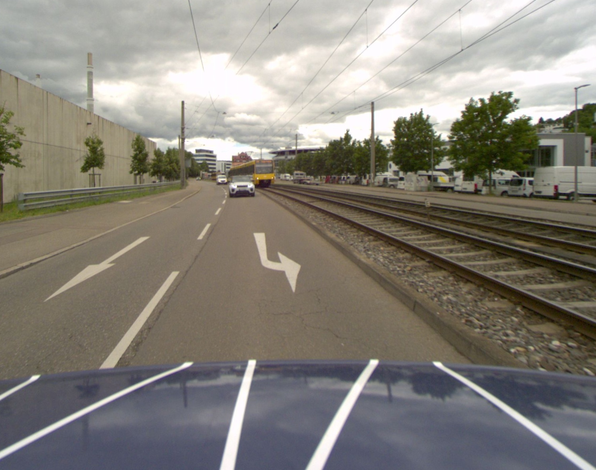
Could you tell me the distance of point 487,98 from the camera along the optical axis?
29165mm

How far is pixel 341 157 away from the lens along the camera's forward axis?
62.0 m

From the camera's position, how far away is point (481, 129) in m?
27.7

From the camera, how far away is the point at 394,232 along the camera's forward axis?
34.1ft

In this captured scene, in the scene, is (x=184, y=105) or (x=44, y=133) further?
(x=184, y=105)

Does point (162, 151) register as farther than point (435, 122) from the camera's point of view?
Yes

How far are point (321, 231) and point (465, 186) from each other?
29.9 meters

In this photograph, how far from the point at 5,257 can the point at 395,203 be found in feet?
54.9

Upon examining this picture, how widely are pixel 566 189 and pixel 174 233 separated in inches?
1062

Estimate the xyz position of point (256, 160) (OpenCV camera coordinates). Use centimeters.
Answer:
(-540, -952, 4467)

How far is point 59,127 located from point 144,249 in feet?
71.6

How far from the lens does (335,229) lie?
1052 cm

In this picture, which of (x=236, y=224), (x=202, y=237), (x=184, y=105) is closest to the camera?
(x=202, y=237)

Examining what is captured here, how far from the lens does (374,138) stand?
46.8 meters

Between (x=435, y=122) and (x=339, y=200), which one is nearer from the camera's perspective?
(x=339, y=200)

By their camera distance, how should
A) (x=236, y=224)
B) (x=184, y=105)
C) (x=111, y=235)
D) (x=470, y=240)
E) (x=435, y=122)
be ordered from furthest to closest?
(x=184, y=105) > (x=435, y=122) > (x=236, y=224) > (x=111, y=235) > (x=470, y=240)

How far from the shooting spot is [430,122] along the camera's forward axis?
4005 centimetres

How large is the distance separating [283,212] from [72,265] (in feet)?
29.2

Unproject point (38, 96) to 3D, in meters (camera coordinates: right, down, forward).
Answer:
(-16.71, -8.79, 20.29)

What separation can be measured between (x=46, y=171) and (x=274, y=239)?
21.5m

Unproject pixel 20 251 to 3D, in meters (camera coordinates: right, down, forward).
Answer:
(-6.42, 0.41, 7.75)

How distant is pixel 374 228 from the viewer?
11.0m

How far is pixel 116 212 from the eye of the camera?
1612cm
